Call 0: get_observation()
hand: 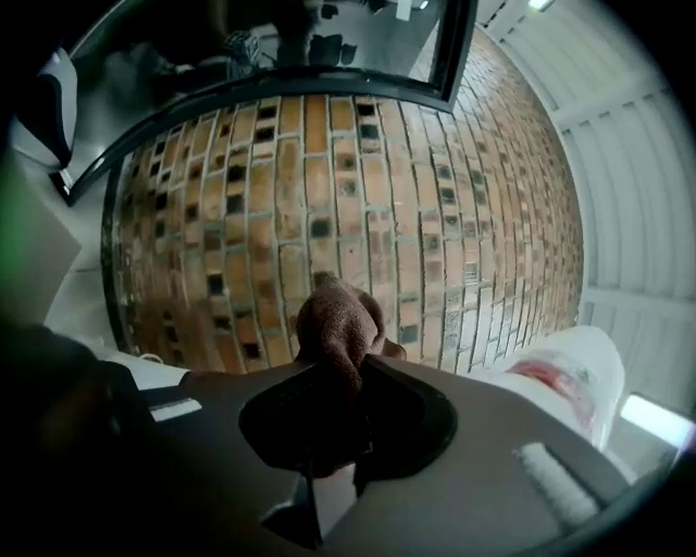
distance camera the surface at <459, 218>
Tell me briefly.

About 34.6 cm.

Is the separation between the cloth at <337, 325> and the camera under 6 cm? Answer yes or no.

No.

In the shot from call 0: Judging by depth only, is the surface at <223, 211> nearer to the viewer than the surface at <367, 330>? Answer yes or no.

No.

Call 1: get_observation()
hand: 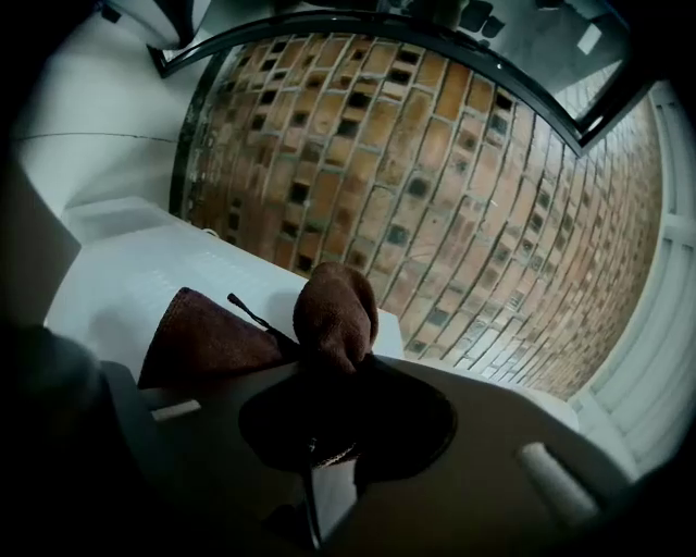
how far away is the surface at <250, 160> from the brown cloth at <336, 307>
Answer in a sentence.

They're about 44.9 cm apart.

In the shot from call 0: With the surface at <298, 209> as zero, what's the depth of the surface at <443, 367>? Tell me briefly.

By about 7.3 cm.

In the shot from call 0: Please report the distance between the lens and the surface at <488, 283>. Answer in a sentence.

The camera is 37.1 cm from the surface at <488, 283>.

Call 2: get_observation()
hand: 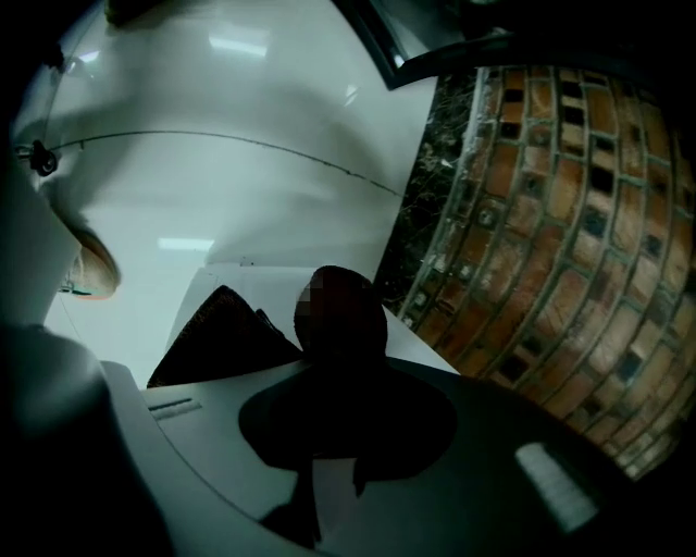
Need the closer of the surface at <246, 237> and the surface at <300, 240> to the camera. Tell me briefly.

Closer: the surface at <246, 237>

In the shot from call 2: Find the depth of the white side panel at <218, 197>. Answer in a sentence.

I'd say 19.4 cm.

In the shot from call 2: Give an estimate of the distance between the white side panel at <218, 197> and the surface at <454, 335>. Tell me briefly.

Around 48.4 cm, point to point.

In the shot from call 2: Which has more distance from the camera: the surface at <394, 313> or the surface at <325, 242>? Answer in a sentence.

That would be the surface at <394, 313>.

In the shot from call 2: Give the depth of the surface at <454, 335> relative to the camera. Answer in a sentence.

I'd estimate 29.1 cm.

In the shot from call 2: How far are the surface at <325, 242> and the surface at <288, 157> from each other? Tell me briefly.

Approximately 16.8 cm.

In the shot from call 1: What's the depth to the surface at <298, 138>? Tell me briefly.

Roughly 29.7 cm.

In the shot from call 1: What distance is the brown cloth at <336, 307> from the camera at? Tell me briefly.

Approximately 10.7 cm.

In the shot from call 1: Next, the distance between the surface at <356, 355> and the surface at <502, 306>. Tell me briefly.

Straight line: 45.7 cm.

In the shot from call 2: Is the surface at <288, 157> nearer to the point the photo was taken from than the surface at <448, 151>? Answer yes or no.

Yes.

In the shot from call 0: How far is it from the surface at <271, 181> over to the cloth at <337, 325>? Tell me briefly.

About 33.2 cm, straight-line.

